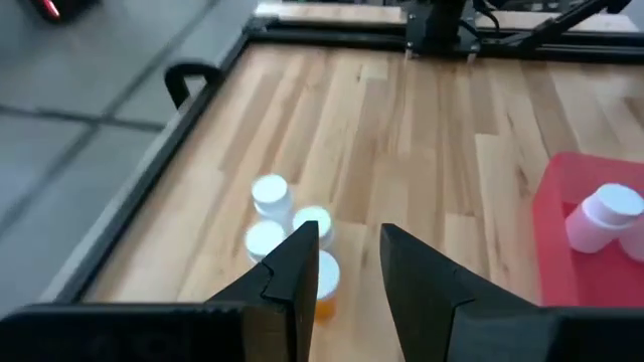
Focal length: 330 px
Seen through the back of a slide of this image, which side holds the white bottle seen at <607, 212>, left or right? Left
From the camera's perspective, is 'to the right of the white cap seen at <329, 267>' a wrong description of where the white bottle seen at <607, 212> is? No
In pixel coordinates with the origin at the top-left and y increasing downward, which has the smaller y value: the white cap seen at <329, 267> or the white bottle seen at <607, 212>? The white bottle
